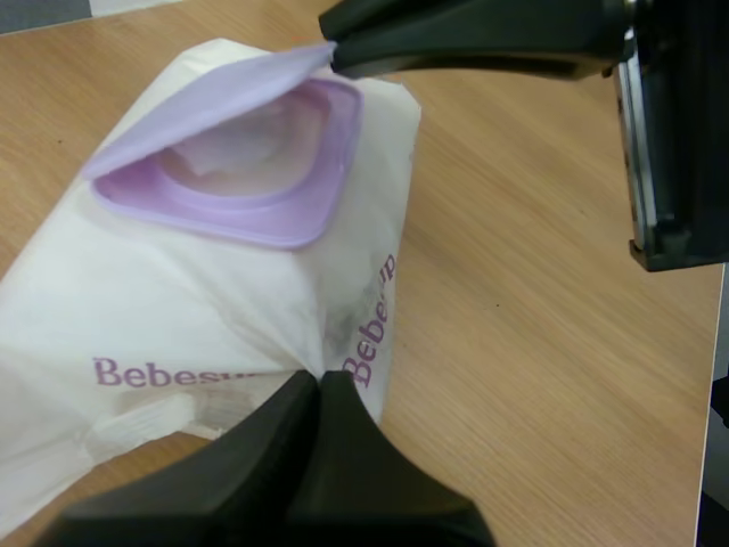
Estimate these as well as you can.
[request] How far from the camera would you say the spot at <23, 345> is, in centimeters?
[reply] 10.7 cm
[request] What's the distance from my viewpoint to the spot at <284, 33>, in centimeters?
[reply] 33.0 cm
[request] Is the spot at <121, 115> out past 10 cm from the camera?
[reply] yes
[request] Kindly provide the distance between the spot at <121, 115> and the spot at <212, 277>. [centimeters]
[reply] 16.8 cm
[request] How far does the spot at <268, 26> lie from the point of view of this shot, in centimeters?
[reply] 32.7 cm
[request] The spot at <66, 80> is how far from the camera, in centimeters?
[reply] 23.5 cm
[request] What distance separates the spot at <16, 391> from the camera, in centimeters?
[reply] 10.7 cm
[request] the depth at the spot at <212, 277>, in centimeters?
[reply] 12.4 cm
